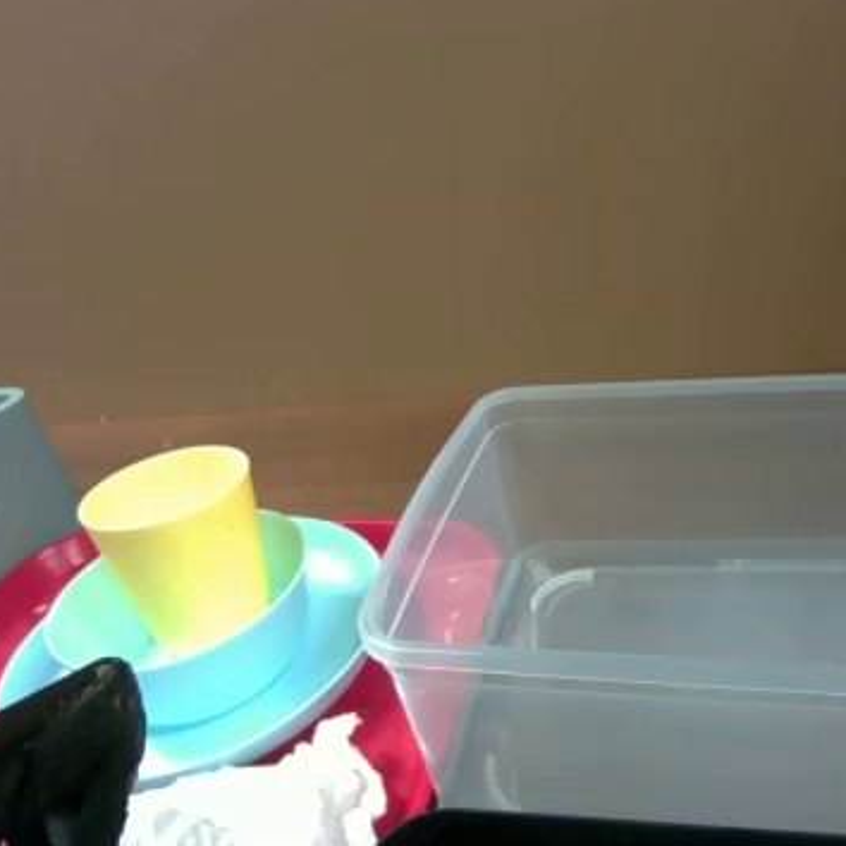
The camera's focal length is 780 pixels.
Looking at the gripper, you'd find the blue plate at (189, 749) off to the left in this shot.
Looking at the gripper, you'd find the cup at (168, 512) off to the left in this shot.
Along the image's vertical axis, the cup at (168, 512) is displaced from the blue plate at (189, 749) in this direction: up.
